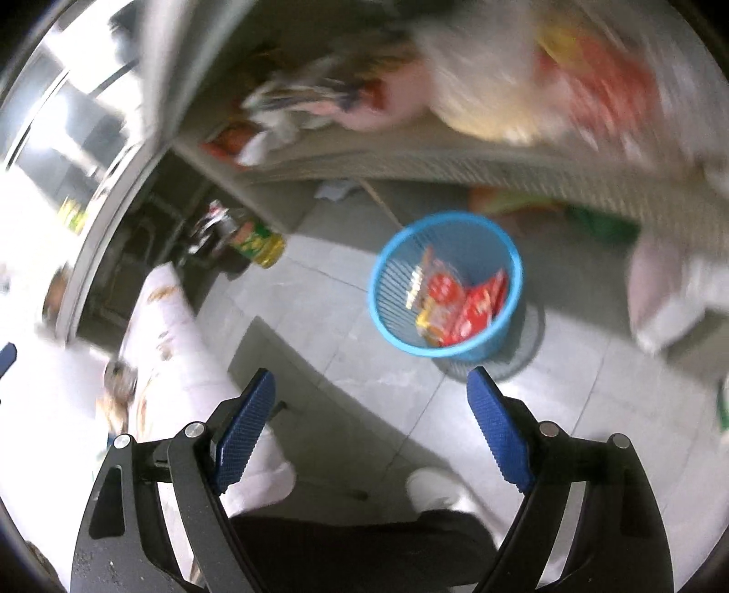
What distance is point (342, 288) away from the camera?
85.6 centimetres

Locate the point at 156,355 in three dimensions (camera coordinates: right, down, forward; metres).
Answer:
(-0.336, 0.084, 0.336)

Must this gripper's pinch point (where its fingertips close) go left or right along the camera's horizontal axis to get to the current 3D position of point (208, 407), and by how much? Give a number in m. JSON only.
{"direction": "left", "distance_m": 0.175}

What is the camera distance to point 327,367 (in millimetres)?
761

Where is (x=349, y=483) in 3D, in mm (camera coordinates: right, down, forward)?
(-58, 443, 580)

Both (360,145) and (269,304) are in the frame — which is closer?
(360,145)

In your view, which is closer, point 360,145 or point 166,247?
point 360,145

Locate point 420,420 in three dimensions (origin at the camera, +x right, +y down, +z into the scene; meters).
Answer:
(0.103, 0.258, 0.563)

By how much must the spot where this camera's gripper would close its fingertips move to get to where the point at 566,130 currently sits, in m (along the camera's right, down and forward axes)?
(0.159, -0.177, 0.029)

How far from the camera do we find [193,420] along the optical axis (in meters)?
0.225

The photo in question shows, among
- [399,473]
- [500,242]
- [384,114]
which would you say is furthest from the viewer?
[399,473]

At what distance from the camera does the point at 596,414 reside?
0.365 m

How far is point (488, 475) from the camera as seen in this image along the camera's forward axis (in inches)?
17.09

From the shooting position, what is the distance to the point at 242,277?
1283 mm

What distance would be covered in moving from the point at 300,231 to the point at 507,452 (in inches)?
46.44

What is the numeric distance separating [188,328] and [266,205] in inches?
29.92

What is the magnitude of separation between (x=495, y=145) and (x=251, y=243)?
3.267 feet

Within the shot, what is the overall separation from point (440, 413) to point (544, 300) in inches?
12.74

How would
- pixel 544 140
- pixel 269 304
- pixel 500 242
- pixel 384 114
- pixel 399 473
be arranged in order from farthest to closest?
pixel 269 304
pixel 399 473
pixel 500 242
pixel 384 114
pixel 544 140

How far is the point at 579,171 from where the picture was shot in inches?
7.26

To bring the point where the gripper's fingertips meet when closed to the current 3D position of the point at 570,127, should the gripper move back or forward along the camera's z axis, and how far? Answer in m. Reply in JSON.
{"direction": "forward", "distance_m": 0.024}

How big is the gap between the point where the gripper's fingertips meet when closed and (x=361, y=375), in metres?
0.584

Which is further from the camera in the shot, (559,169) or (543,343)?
(543,343)

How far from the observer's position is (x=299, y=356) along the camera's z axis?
0.841 metres

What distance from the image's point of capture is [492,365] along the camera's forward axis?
0.527 m

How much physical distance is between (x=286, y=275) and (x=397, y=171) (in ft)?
2.565

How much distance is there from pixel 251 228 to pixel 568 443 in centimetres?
115.3
